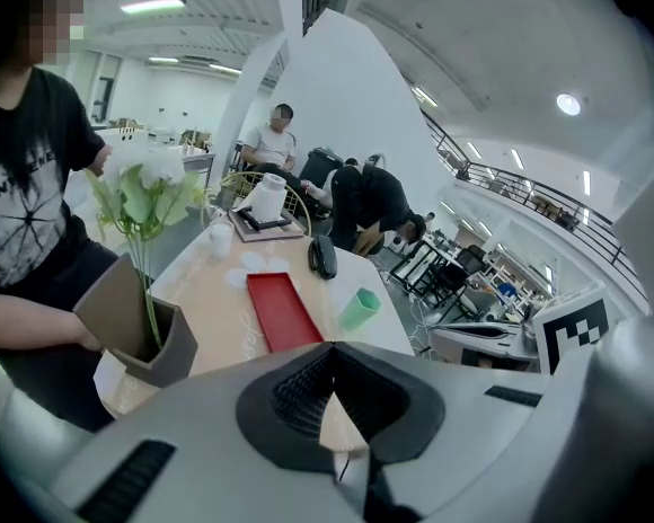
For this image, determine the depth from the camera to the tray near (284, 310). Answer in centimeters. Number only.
34.5
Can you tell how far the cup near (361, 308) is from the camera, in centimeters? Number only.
34.6
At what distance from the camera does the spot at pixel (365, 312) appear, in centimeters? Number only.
34.7
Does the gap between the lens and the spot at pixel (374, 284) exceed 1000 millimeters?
nope
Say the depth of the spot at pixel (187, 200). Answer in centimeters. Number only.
15.9
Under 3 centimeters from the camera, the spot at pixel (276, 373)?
nope
